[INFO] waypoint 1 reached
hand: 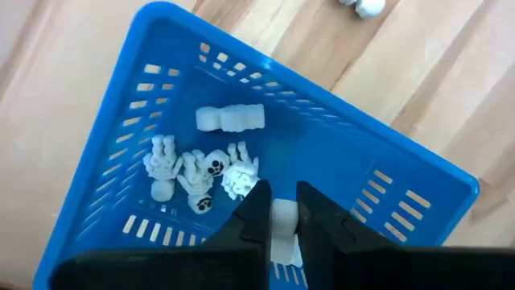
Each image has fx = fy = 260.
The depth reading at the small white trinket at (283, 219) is 94 millimeters.
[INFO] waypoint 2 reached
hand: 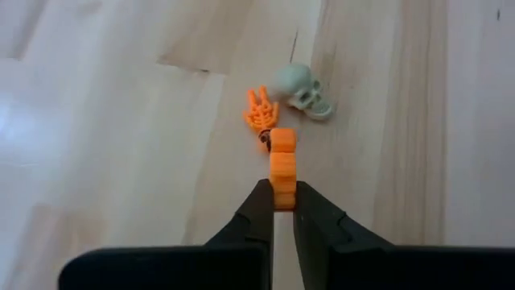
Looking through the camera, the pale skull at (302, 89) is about 126 millimeters away.
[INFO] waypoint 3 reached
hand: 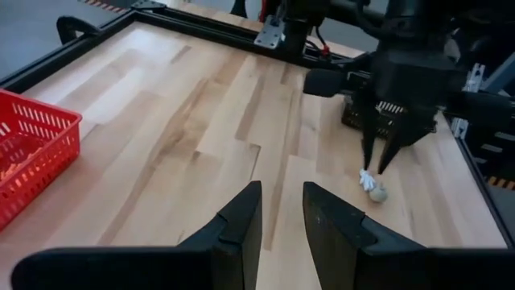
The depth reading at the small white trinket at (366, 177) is 377 millimeters.
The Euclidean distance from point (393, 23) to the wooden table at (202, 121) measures 282 millimeters.
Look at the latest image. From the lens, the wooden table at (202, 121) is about 408 millimeters away.
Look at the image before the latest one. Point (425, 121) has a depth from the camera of 135 millimeters.
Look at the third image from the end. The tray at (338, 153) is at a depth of 157 millimeters.
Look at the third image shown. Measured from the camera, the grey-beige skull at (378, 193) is 356 millimeters away.
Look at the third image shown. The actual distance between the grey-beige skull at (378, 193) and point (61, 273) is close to 375 millimeters.
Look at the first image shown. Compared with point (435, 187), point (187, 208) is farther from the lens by 26 millimeters.
